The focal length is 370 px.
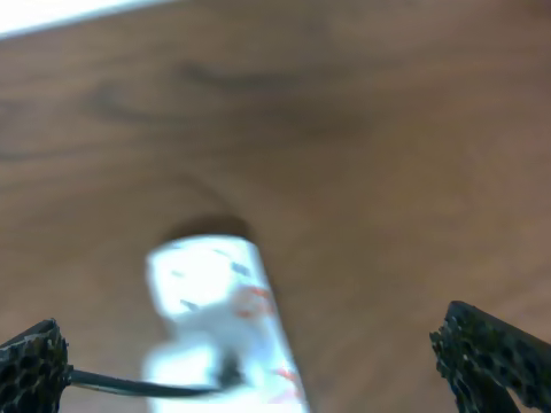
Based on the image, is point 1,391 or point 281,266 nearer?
point 1,391

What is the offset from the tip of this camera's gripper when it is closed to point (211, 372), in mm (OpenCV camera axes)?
(-29, 64, 124)

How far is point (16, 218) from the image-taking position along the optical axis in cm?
25.5

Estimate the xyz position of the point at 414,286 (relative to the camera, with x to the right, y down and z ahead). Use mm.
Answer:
(101, 58, 282)

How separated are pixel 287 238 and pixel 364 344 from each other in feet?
0.302

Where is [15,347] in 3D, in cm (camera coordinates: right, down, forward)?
(-5.3, 2.9, 7.1)

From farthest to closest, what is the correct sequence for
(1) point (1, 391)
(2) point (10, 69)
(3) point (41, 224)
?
(2) point (10, 69)
(3) point (41, 224)
(1) point (1, 391)

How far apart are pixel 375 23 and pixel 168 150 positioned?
8.18 inches

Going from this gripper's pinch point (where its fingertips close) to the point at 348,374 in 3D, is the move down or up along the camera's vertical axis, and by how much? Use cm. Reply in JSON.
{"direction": "down", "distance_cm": 8.2}

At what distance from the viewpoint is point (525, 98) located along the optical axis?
325 millimetres

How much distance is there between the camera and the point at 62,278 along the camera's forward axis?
25.0cm

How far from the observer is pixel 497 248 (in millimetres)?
294

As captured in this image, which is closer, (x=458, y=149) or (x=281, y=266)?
(x=281, y=266)

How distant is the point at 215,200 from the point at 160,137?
66 millimetres

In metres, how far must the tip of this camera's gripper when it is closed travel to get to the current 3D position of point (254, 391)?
0.141

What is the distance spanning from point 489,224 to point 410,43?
0.531ft

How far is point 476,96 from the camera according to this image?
12.59 inches

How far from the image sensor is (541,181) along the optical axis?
1.015 ft

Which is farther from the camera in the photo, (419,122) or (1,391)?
(419,122)

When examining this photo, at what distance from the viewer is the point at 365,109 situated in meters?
0.306

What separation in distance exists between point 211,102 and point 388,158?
0.478 ft

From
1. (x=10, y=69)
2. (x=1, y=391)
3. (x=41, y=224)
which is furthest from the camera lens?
(x=10, y=69)

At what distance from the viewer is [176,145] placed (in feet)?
0.923

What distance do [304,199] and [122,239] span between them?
13.8cm

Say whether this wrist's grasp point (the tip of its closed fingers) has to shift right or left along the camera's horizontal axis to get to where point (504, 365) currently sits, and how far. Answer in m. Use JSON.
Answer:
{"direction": "right", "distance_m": 0.053}

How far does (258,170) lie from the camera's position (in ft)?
0.933

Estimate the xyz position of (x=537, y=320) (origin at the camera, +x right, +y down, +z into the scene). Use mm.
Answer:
(188, 82, 285)
